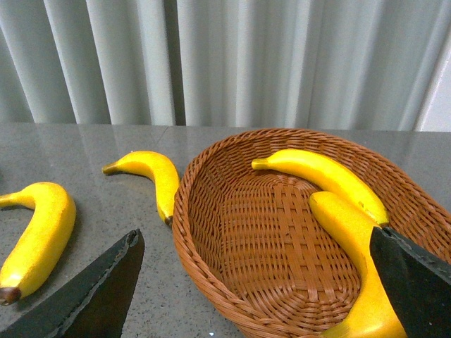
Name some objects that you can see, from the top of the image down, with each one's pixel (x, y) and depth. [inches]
yellow banana: [155, 166]; 15.8 in
yellow banana: [330, 175]; 14.1 in
brown wicker basket: [250, 241]; 12.0 in
yellow banana: [39, 248]; 10.5 in

